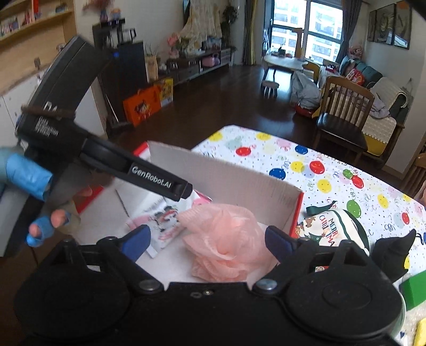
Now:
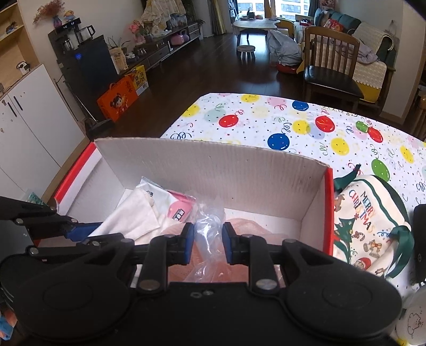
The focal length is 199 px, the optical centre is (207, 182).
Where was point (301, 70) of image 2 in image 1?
[316, 116]
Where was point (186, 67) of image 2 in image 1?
[211, 90]
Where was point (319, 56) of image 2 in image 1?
[334, 105]
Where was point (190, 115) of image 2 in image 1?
[214, 140]
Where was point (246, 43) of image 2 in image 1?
[272, 79]
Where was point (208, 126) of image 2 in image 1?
[227, 152]
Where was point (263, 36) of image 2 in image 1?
[289, 75]
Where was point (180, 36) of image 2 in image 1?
[212, 59]
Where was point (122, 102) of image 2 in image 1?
[146, 110]
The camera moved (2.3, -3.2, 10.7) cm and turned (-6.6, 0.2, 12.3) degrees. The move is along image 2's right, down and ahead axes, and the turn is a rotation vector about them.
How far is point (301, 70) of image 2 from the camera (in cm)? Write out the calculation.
Match in image 1: (316, 116)
Lens distortion: too large to triangulate
Estimated depth ≈ 142.6 cm
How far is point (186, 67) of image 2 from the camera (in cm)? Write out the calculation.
Match in image 1: (211, 90)
Lens distortion: too large to triangulate
Estimated depth ≈ 240.3 cm
